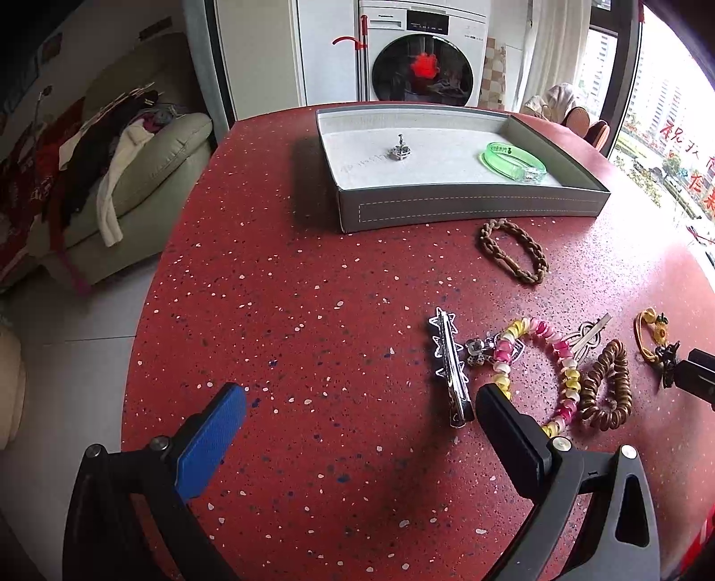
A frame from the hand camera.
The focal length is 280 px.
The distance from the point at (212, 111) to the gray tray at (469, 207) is 109.7 centimeters.
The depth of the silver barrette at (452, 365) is 12.4 centimeters.
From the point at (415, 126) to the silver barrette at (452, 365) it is 32.4 centimeters.
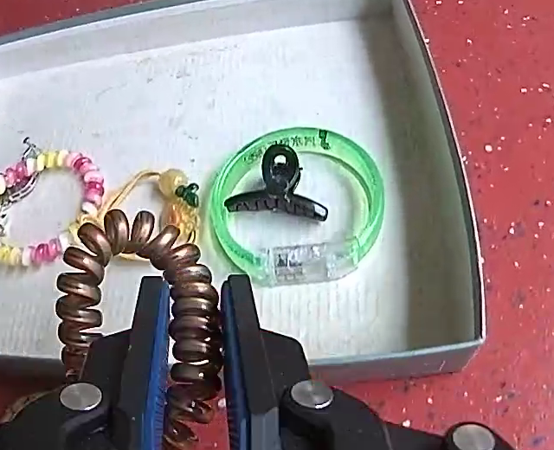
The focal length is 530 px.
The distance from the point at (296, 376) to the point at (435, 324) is 12.6 centimeters.
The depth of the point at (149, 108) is 28.2 centimeters.
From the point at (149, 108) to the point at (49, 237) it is 9.0 centimeters.
